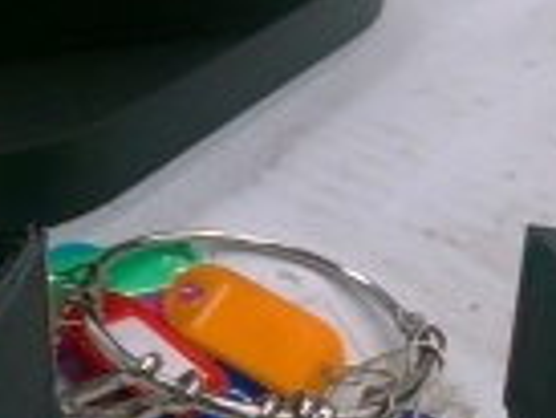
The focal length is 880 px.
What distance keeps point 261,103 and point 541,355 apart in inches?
8.57

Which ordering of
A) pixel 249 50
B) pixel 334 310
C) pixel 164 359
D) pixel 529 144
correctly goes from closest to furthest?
pixel 164 359, pixel 334 310, pixel 249 50, pixel 529 144

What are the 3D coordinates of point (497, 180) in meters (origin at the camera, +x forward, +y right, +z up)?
(0.300, 0.072, 0.009)

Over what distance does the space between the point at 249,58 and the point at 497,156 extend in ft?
0.299

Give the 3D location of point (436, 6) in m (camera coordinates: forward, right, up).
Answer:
(0.399, 0.068, 0.087)

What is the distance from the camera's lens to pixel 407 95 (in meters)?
0.336

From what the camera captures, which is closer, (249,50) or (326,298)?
(326,298)

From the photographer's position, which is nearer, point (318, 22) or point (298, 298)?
point (298, 298)

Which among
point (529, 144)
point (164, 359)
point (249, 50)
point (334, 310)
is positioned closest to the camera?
point (164, 359)

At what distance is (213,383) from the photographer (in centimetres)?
19.9

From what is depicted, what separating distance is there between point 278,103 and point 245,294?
4.58 inches

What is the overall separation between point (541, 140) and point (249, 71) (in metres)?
0.107

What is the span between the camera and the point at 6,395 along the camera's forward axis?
86 mm

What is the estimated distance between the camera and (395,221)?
0.903 feet

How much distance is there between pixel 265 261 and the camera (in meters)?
0.252

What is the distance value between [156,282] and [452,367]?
3.16 inches

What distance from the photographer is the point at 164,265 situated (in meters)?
0.236

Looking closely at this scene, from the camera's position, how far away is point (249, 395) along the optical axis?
20.4cm

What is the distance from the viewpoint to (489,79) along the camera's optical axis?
13.90 inches

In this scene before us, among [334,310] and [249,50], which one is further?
[249,50]

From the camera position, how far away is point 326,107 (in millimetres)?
322

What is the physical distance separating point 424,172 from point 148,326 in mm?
125

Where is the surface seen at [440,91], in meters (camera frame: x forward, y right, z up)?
(0.341, 0.060, 0.043)
